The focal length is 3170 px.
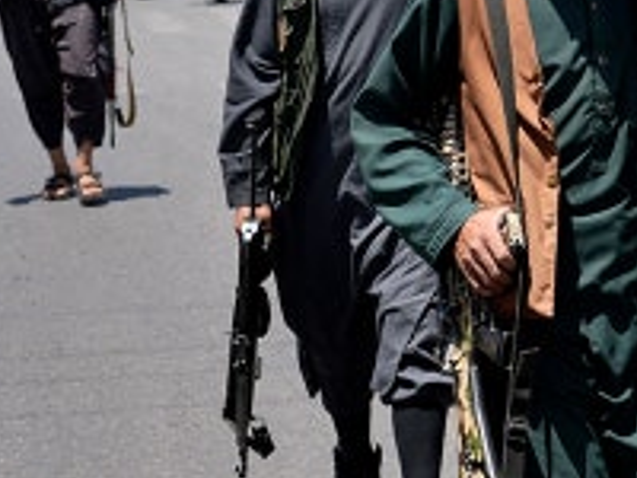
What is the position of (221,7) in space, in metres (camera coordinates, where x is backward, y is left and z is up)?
(-27.40, 0.84, 2.00)

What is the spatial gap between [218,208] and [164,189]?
83cm

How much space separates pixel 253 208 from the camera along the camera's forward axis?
7.01 metres

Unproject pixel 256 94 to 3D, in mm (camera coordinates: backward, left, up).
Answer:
(-6989, 137, 320)

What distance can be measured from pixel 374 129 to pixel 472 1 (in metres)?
0.26

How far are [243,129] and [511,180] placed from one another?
231cm

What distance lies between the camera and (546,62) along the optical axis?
4.76 meters

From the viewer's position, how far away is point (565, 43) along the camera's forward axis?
4770 millimetres

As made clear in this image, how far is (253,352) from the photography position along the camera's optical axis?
722cm

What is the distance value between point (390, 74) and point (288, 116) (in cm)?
211

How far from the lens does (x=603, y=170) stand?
15.6 ft

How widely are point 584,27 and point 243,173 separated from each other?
2.31 metres

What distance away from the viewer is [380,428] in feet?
28.0

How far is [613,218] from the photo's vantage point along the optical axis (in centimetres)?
473

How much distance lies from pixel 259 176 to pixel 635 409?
2.37 metres

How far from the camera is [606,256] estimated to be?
4727mm

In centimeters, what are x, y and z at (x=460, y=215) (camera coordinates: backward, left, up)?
(-470, -21, 4)

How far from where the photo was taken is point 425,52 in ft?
15.9
